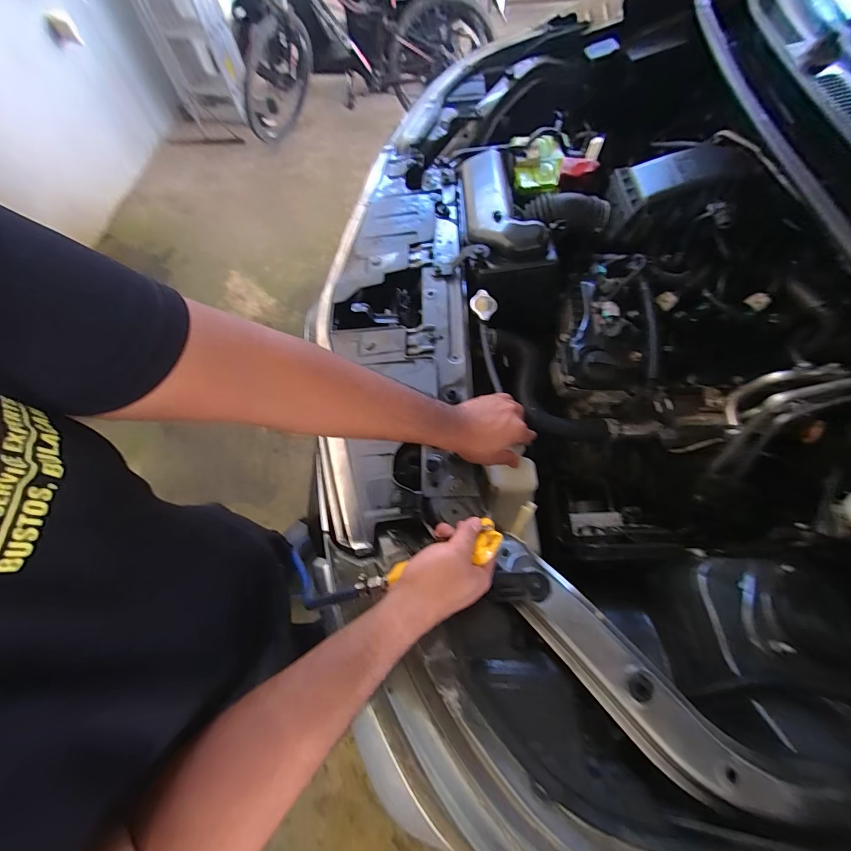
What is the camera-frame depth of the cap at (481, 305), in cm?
63.1
